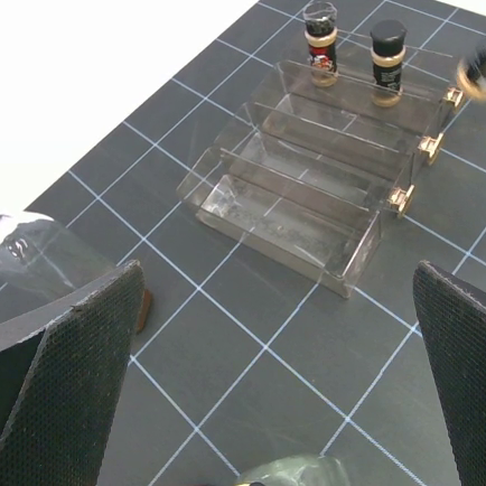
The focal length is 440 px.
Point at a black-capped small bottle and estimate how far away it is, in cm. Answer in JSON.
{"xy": [388, 33], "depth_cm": 50.4}
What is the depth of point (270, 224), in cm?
53.5
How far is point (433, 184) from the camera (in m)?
0.52
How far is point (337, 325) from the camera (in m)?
0.46
